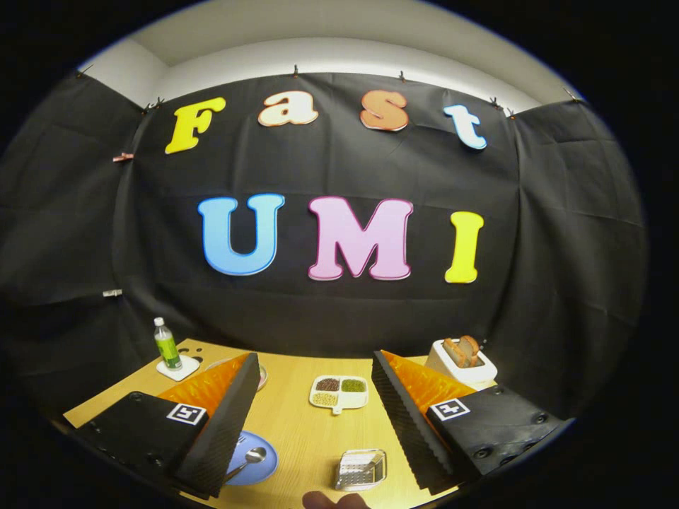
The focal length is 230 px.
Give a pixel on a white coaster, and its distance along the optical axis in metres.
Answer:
[179, 367], 0.526 metres

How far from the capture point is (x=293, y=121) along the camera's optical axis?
0.69 metres

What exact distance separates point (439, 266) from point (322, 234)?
0.42m

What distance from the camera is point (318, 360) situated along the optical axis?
0.71 metres

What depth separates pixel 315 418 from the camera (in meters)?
0.41

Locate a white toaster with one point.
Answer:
[477,375]

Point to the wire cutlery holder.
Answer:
(361, 469)

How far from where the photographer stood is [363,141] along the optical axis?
70.1 centimetres

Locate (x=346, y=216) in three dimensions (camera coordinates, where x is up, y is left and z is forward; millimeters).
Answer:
(137, -23, 725)

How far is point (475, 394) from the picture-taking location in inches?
2.61

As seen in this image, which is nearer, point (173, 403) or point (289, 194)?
point (173, 403)

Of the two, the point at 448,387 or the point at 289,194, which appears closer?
the point at 448,387

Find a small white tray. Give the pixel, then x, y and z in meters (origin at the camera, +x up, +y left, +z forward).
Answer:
(339,393), at (-0.421, -0.009, 0.512)

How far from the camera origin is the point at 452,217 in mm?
727

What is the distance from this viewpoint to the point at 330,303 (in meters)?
0.76

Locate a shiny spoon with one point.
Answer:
(250,459)

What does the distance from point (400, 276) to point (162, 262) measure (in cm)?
91.8

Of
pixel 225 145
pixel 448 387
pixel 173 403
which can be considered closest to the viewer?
pixel 173 403

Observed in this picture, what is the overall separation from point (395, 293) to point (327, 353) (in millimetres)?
355

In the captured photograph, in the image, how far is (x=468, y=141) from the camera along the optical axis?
0.69 m

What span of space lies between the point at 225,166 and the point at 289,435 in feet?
3.10

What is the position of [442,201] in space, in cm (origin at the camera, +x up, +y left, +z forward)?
(20.8, -35.5, 72.3)
